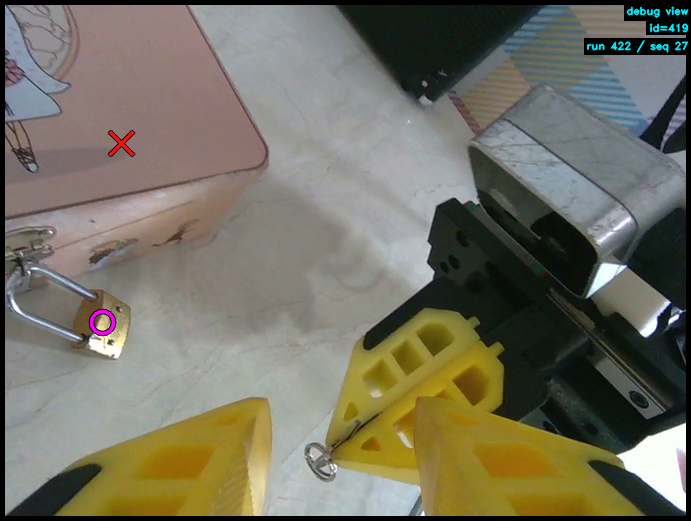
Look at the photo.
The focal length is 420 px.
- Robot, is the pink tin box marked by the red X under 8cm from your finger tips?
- no
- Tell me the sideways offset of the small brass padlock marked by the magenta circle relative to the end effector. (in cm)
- 11.6cm to the left
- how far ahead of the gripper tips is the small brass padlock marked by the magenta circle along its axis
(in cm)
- 10.1cm
